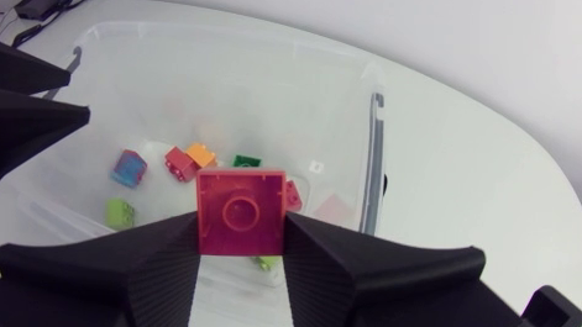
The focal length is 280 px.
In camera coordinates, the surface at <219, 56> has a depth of 8.5 inches.
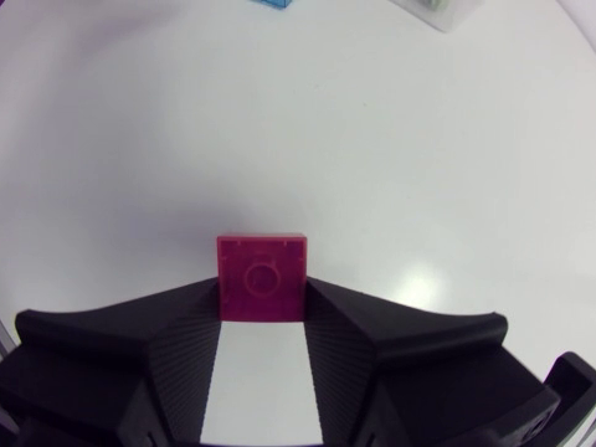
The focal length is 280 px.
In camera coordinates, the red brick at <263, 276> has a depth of 3.8 inches.
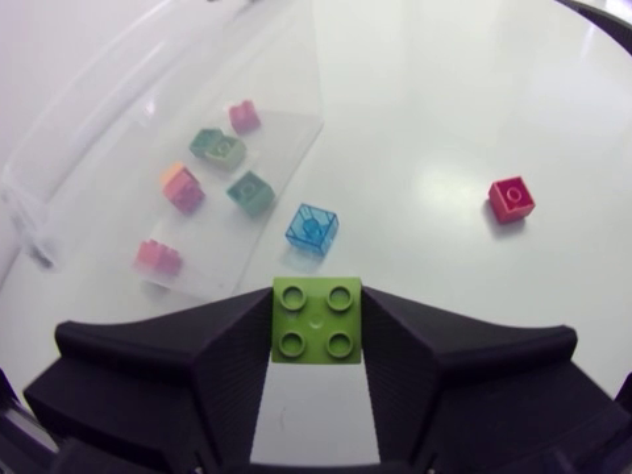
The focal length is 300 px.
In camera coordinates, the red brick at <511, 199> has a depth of 8.3 inches.
